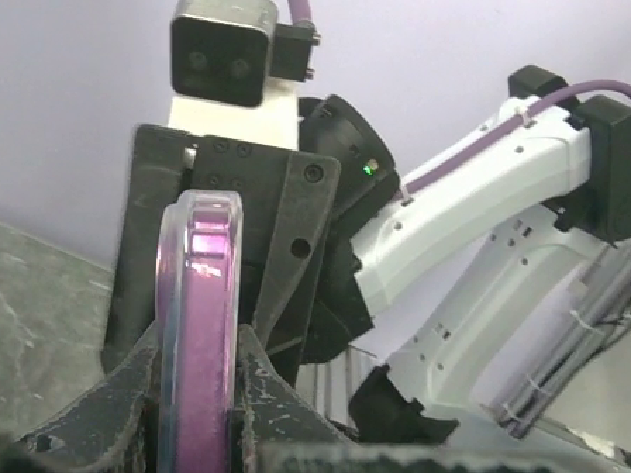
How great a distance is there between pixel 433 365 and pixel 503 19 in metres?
0.41

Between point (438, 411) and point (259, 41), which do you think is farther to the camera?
point (438, 411)

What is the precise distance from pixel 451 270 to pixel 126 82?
0.49 metres

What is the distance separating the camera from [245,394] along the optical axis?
3.71 inches

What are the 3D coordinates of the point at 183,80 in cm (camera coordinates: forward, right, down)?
(26.1, -5.8, -6.7)

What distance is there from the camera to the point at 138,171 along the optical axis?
0.24 meters

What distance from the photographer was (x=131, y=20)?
71.4 cm

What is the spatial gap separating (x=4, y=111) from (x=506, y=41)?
620 millimetres

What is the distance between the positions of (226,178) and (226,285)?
162mm

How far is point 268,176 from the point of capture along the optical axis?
0.821ft

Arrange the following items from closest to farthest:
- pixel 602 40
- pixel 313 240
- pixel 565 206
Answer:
pixel 313 240
pixel 565 206
pixel 602 40

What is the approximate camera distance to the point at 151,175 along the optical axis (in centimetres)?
23.7

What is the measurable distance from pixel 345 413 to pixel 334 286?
0.41 metres

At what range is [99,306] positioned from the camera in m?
0.70

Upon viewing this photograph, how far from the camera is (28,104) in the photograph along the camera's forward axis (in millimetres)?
751

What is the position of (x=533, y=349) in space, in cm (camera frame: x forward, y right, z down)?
(87.9, 29.6, 15.7)

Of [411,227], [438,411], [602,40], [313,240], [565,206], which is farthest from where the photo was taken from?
[602,40]

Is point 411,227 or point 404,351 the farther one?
point 404,351

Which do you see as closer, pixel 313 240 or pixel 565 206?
pixel 313 240

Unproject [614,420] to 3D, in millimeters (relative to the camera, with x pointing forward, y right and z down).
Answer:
(1001, 461, 288)

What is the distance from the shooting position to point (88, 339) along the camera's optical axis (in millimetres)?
639

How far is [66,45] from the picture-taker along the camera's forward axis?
0.72 meters

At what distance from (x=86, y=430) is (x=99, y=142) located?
0.75m
